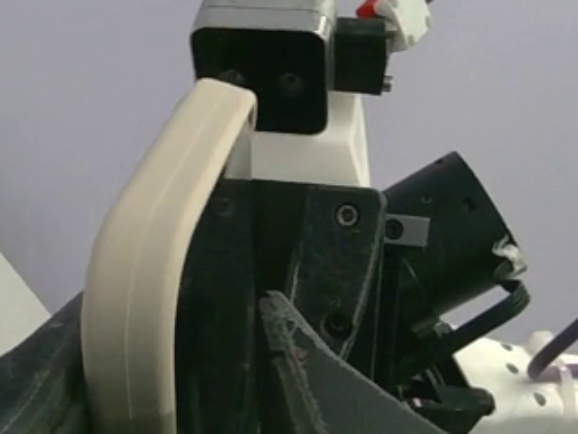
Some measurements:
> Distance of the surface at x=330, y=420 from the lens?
About 3.3 inches
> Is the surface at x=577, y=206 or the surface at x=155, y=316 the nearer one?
The surface at x=155, y=316
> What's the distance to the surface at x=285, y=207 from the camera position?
About 9.1 inches
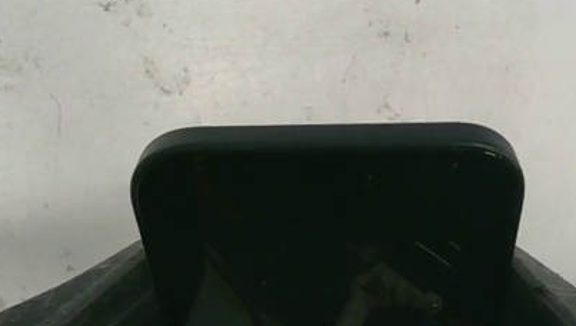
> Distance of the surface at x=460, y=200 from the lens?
About 4.2 inches
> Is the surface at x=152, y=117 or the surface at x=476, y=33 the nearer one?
The surface at x=152, y=117
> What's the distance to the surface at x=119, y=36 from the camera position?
About 12.1 inches
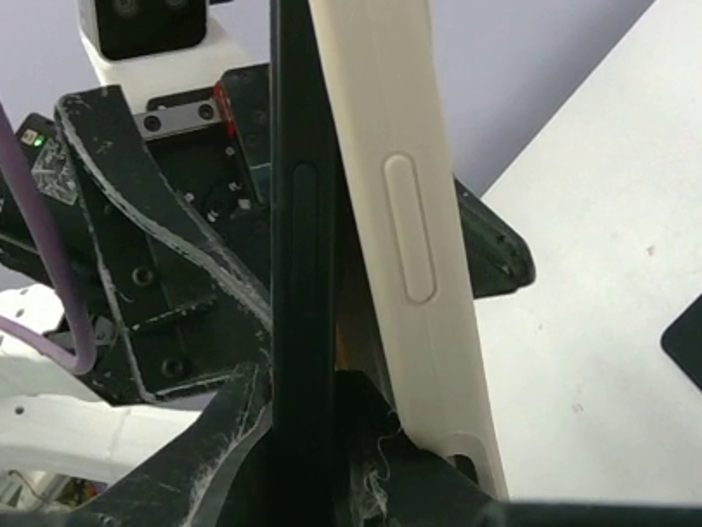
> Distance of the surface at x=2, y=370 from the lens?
About 16.9 inches
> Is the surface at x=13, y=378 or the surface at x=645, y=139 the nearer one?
The surface at x=13, y=378
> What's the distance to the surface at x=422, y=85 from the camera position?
About 3.5 inches
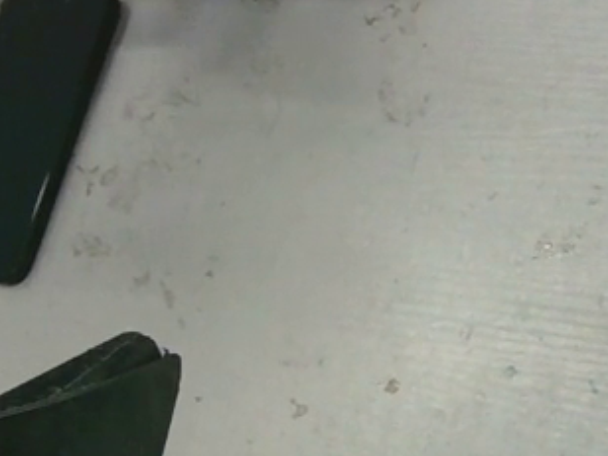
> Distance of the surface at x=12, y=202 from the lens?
About 16.2 inches
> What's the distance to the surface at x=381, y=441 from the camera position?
About 11.8 inches
